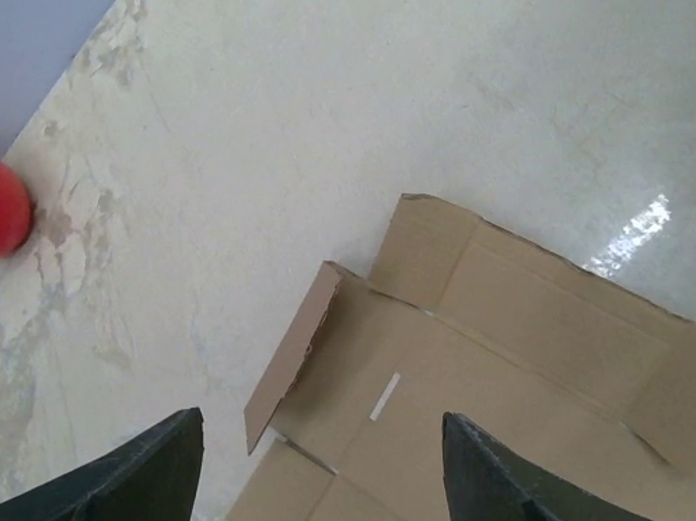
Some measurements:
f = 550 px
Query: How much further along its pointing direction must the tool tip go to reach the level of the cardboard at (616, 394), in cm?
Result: about 6.8cm
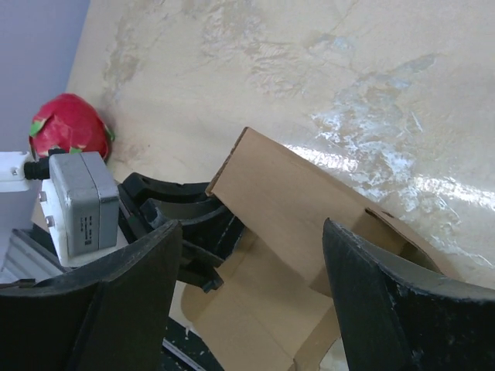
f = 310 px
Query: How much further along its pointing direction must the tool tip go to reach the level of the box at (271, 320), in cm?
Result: about 1.2cm
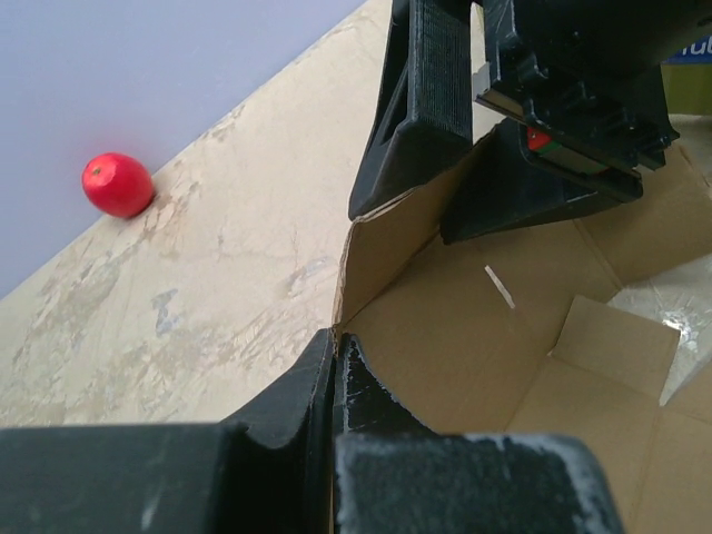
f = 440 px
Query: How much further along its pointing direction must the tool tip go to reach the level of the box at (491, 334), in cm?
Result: about 5.0cm
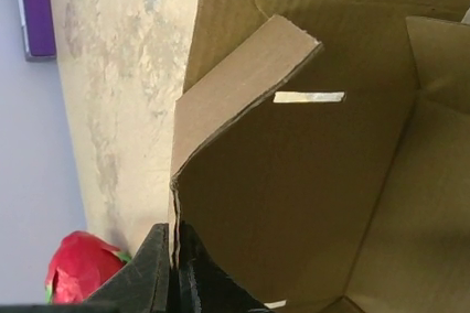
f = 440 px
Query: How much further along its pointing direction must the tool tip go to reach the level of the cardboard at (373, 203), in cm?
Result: about 3.5cm
